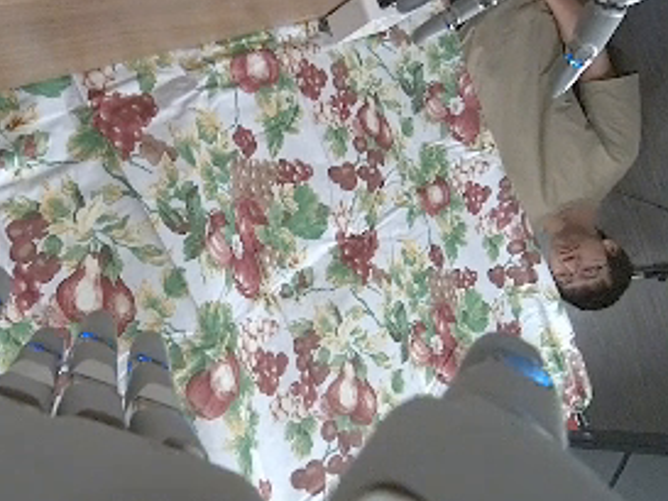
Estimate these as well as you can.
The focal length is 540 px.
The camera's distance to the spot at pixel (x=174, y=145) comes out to 64.4 cm.
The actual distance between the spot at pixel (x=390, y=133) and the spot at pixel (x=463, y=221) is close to 21.7 cm.
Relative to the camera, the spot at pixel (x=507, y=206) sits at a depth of 120.0 cm.
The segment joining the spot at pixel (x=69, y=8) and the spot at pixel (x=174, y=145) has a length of 23.0 cm.
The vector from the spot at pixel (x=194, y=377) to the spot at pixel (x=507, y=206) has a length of 79.2 cm.
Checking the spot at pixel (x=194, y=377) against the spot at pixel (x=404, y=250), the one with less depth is the spot at pixel (x=194, y=377).
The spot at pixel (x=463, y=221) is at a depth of 109.5 cm.
